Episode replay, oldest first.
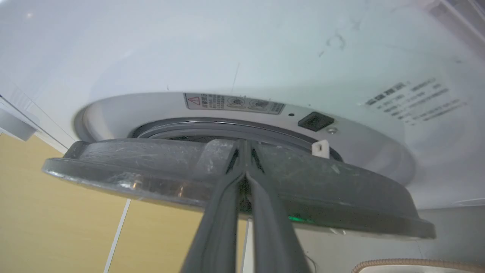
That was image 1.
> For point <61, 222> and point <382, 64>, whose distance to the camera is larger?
point <61, 222>
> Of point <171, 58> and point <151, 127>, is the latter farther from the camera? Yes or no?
yes
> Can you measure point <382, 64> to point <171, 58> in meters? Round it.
0.10 m
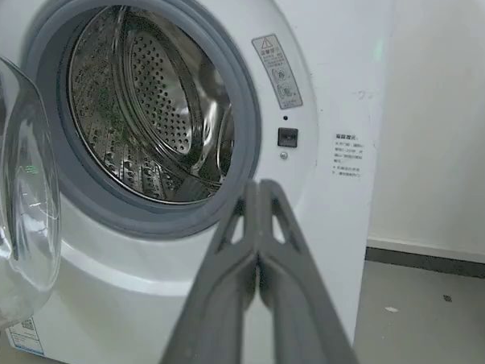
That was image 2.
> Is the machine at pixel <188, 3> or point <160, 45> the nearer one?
the machine at pixel <188, 3>
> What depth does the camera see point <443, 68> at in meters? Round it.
0.79 m
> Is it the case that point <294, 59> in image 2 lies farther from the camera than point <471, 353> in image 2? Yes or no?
no
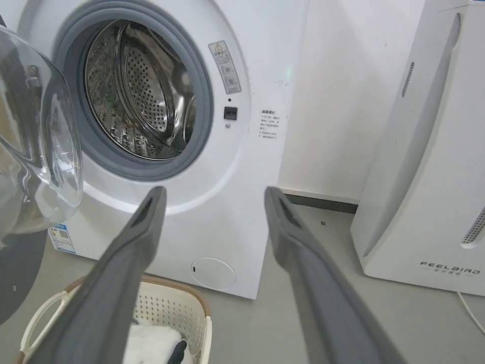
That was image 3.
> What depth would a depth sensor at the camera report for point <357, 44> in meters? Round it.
0.77 m
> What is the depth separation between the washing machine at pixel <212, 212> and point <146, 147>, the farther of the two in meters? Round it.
0.31 m
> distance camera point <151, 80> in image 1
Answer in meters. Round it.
0.11 m
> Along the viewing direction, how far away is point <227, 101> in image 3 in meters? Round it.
0.42 m
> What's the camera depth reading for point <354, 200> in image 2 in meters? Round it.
0.43 m
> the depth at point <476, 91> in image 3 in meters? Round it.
0.48 m
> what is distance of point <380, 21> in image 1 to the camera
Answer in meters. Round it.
0.06 m
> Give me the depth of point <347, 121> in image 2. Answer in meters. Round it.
0.40 m
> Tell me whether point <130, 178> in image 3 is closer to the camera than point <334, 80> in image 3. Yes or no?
yes
